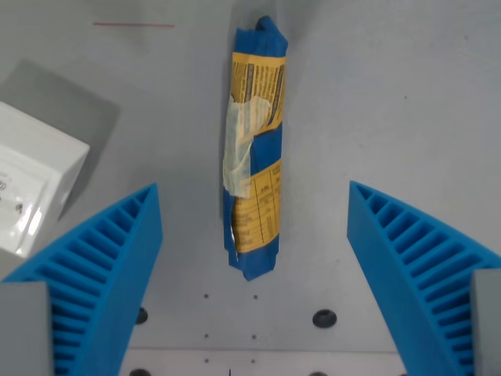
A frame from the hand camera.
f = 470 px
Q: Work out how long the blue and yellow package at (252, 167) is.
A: 15.6 cm.
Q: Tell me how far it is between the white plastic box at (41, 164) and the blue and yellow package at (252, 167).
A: 11.4 cm.
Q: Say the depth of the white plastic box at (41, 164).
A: 25.5 cm.
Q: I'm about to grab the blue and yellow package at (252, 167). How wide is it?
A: 3.5 cm.
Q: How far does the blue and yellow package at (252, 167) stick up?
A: 3.6 cm.
